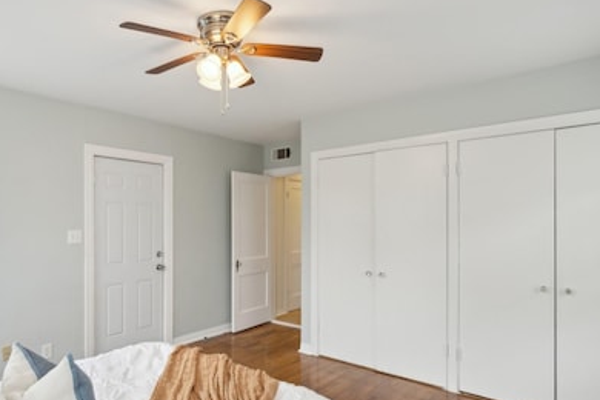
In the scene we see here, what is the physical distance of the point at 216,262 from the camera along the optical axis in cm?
449

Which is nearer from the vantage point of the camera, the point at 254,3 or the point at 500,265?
the point at 254,3

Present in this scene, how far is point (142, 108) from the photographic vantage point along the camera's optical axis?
11.4 feet

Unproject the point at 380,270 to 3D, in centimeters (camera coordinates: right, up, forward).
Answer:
(67, -62, 357)

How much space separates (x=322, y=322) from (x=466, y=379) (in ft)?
4.19

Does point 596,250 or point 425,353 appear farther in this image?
point 425,353

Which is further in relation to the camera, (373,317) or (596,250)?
(373,317)

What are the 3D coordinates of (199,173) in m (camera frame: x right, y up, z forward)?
(-1.15, 0.29, 4.34)

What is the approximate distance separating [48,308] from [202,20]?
2571 mm

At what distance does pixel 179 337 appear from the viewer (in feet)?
13.1

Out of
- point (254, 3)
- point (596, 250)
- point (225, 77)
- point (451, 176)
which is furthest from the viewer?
point (451, 176)

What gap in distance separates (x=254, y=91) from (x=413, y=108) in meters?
1.32

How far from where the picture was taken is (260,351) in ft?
12.9

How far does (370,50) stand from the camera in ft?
8.43

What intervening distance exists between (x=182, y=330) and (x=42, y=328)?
1.45 metres

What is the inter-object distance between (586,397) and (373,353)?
144cm

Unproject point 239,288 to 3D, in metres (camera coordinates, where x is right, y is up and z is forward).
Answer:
(-0.75, -1.06, 4.62)

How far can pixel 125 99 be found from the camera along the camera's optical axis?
322 cm

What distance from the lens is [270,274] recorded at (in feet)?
16.9

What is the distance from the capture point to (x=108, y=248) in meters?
3.45

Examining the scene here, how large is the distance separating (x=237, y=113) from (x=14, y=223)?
2123mm

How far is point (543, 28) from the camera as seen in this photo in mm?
2434

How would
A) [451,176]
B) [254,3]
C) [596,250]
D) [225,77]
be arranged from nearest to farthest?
[254,3], [225,77], [596,250], [451,176]
